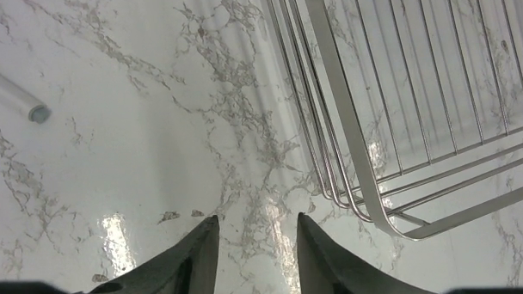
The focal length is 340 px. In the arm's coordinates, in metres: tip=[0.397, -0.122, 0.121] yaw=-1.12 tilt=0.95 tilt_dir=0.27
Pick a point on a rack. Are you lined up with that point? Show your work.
Rack: at (409, 75)
Going straight down, the gripper lands at: (222, 213)
Error right in the picture ≈ 0.166 m
Error up in the picture ≈ 0.120 m
Picture right, in the arm's axes = (cos(yaw), sin(yaw)) = (cos(-1.12), sin(-1.12)) = (0.436, -0.900)
Picture up, in the arm's axes = (-sin(yaw), cos(yaw)) = (0.900, 0.436)
Move = error right * picture right + error up * picture up = 0.166 * (0.436, -0.900) + 0.120 * (0.900, 0.436) = (0.180, -0.097) m
Target = tip + move = (0.397, -0.122) + (0.180, -0.097) = (0.577, -0.219) m
Length of the move = sqrt(0.180^2 + (-0.097)^2) = 0.204 m
Lined up (within 0.02 m)? 0.204 >= 0.02, so no
